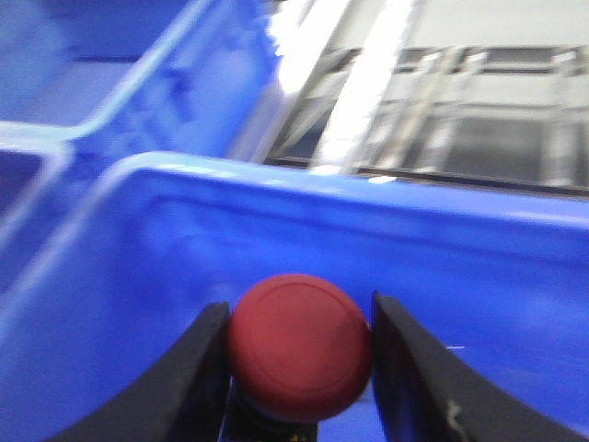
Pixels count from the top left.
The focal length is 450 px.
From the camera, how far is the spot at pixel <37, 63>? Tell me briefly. The spot at pixel <37, 63> is at a depth of 73.5 cm.
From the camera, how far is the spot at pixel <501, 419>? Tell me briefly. The spot at pixel <501, 419> is at a depth of 6.5 cm.
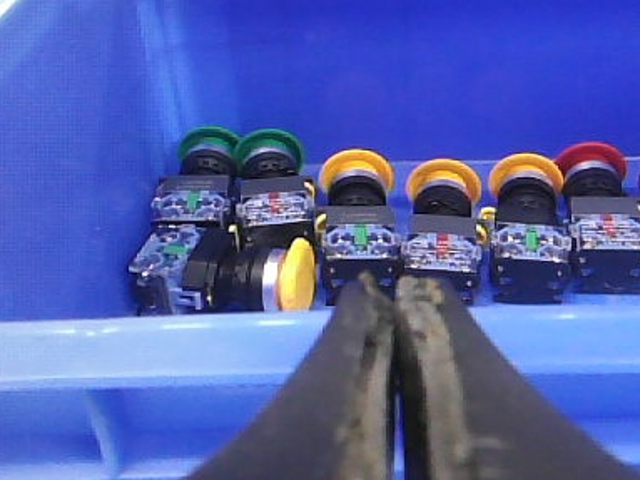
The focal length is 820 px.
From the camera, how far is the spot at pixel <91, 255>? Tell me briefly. The spot at pixel <91, 255> is at a depth of 34.2 cm.
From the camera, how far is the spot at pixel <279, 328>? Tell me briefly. The spot at pixel <279, 328> is at a depth of 15.4 cm.
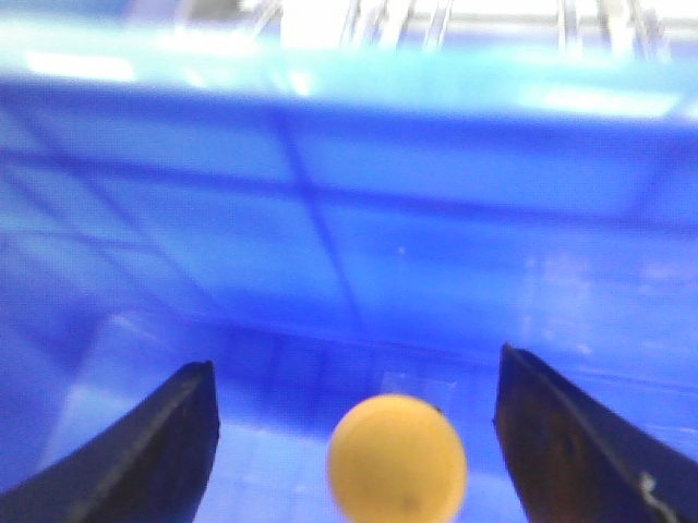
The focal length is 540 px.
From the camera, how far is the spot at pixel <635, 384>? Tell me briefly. The spot at pixel <635, 384> is at a depth of 21.7 cm.
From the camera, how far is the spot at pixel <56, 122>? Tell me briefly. The spot at pixel <56, 122> is at a depth of 12.8 cm.
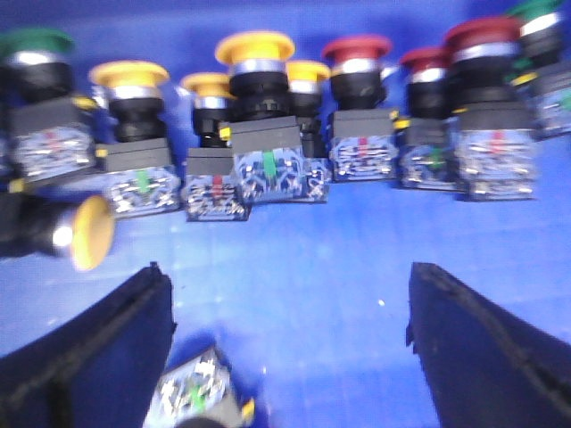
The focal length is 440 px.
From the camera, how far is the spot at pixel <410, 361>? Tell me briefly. The spot at pixel <410, 361> is at a depth of 24.6 cm.
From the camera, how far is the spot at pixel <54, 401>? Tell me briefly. The spot at pixel <54, 401> is at a depth of 6.3 cm.
